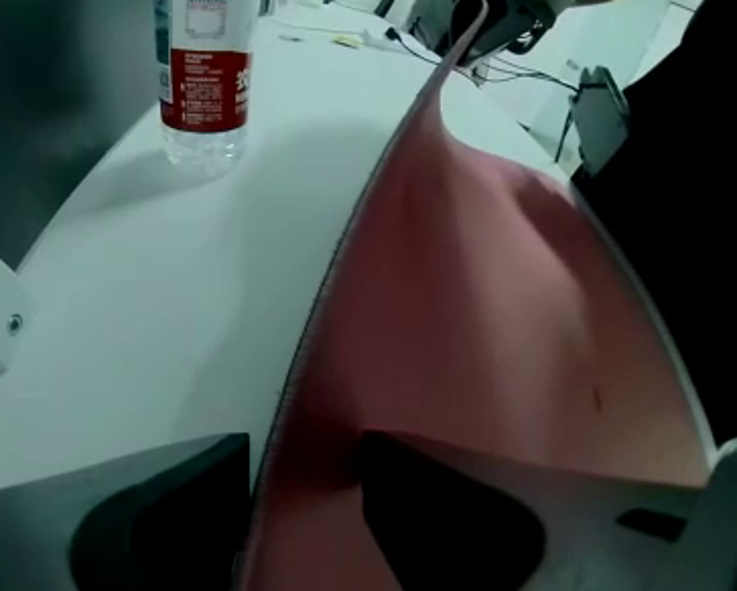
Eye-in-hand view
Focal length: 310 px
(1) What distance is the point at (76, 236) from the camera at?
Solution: The point at (76, 236) sits about 119 mm away.
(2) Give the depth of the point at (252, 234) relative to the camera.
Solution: 167 mm or so.
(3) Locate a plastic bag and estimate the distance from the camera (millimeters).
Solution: I can't find the plastic bag in this picture.
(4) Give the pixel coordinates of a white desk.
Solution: (126, 297)
